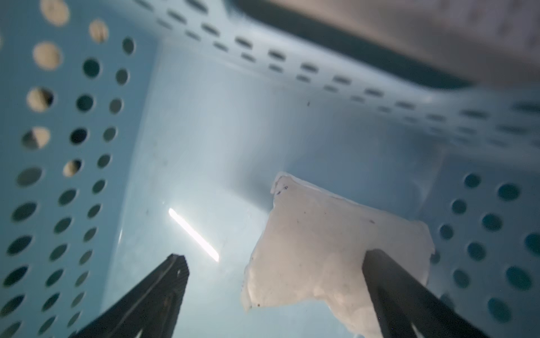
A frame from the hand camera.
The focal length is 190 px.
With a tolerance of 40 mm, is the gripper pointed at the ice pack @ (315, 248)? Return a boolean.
True
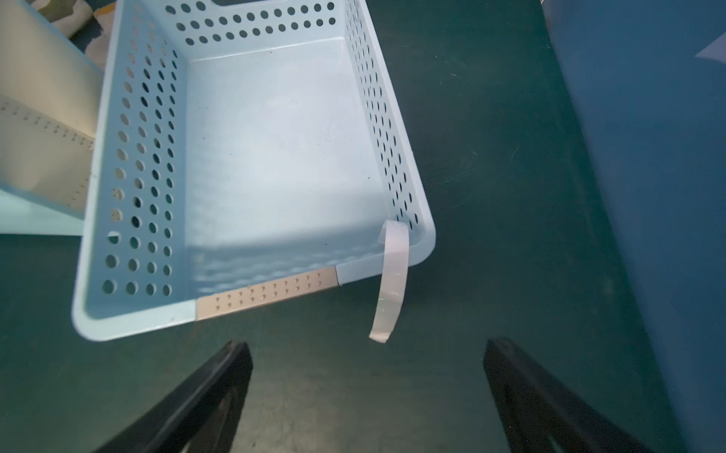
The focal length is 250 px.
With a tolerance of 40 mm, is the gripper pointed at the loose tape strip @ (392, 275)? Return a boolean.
True
